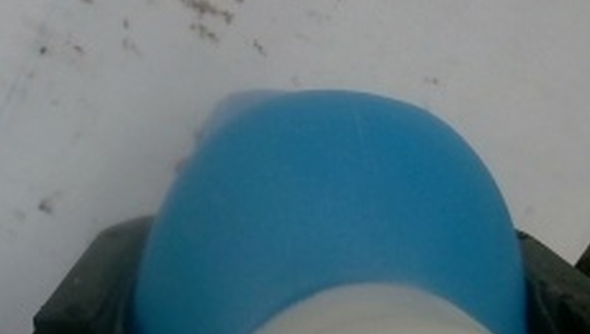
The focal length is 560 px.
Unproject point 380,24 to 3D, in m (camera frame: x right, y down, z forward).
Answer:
(0.042, -0.069, 0.286)

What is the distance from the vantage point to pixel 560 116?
302mm

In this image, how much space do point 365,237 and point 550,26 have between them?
261 mm

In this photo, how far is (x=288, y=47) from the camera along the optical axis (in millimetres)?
281

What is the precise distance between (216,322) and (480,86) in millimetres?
252

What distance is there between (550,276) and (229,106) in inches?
8.15

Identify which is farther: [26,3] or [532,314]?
[26,3]

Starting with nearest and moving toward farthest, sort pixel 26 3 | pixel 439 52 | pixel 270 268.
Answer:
pixel 270 268, pixel 26 3, pixel 439 52

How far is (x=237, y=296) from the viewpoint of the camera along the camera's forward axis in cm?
7.5

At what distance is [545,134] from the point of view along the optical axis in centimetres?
30.1

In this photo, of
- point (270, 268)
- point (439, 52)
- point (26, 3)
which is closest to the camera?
point (270, 268)

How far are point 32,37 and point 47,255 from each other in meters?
0.107

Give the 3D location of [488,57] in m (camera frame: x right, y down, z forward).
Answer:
(0.097, -0.054, 0.294)

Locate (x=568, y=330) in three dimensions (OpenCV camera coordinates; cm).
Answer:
(3.9, 2.3, 8.0)

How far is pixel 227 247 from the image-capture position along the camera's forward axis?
0.079 m

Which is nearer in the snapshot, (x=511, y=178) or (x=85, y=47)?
(x=85, y=47)

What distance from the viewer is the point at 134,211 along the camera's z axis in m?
0.276

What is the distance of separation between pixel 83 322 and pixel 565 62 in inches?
11.49

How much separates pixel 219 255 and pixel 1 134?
0.232 m

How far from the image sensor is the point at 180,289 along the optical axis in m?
0.079

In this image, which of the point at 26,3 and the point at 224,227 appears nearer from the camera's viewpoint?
the point at 224,227

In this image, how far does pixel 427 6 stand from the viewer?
0.288 meters

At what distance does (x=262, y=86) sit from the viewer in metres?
0.280
